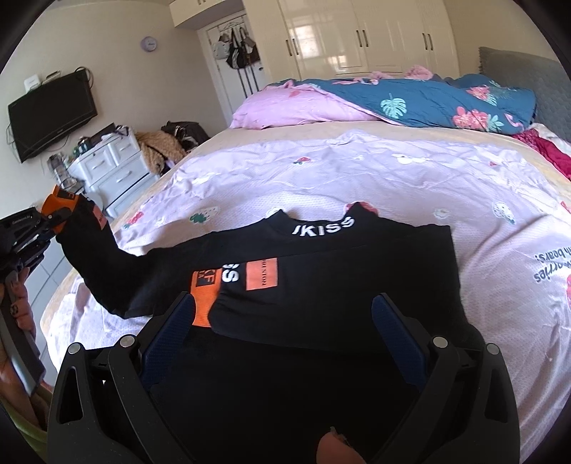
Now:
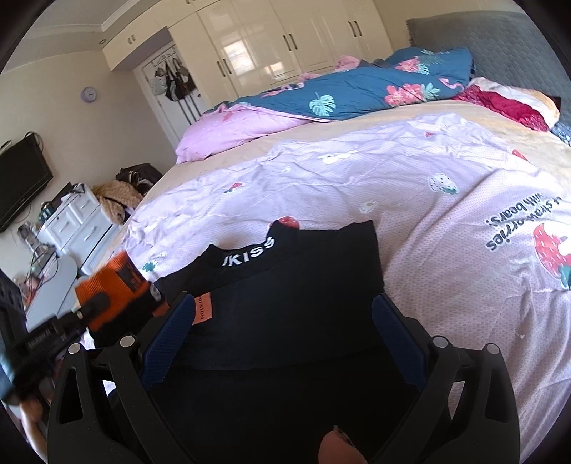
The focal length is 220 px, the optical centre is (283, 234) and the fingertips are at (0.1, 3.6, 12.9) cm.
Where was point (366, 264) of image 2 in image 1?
[441, 265]
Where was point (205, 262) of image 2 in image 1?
[271, 226]
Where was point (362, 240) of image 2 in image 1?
[440, 241]
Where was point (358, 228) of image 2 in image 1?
[437, 229]
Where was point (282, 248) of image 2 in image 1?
[361, 231]
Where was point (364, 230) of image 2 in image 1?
[442, 233]
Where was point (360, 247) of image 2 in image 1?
[438, 248]
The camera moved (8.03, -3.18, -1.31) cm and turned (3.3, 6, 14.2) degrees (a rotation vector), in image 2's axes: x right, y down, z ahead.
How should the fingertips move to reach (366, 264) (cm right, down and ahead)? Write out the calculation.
Same point in image 1: (441, 265)
Lens distortion: too large to triangulate
Depth ≈ 23.8 cm
Right of the camera ≈ 9.5 cm
Down from the camera ≈ 3.4 cm
From the fingertips = (right, down, depth) − fingertips = (9.5, 3.4, 23.8) − (0.1, 3.6, 12.9) = (9.4, -0.2, 10.9) cm
If I closed now, would that point be between the fingertips? no
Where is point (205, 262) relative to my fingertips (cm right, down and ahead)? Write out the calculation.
Same point in image 1: (271, 226)
Lens distortion: too large to triangulate
Depth ≈ 36.0 cm
Right of the camera ≈ -13.5 cm
Down from the camera ≈ 4.8 cm
From the fingertips = (right, down, depth) − fingertips = (-13.5, 4.8, 36.0) − (0.1, 3.6, 12.9) = (-13.6, 1.2, 23.1) cm
If I closed now, would that point be between the fingertips? no
